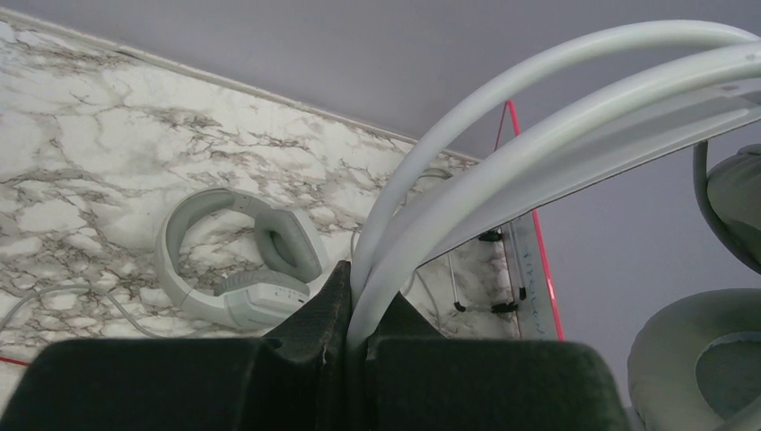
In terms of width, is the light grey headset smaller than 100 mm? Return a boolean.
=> False
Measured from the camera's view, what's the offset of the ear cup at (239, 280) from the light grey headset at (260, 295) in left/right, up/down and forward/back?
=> Left 29 mm; up 16 mm; forward 10 mm.
